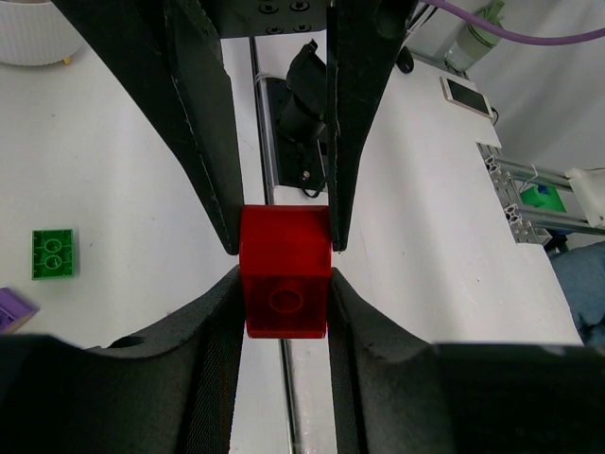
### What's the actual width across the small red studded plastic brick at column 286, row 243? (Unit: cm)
3.1 cm

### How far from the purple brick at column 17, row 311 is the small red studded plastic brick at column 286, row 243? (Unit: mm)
302 mm

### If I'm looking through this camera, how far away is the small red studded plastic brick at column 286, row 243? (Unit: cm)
12.3 cm

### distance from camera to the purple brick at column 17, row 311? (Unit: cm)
30.6 cm

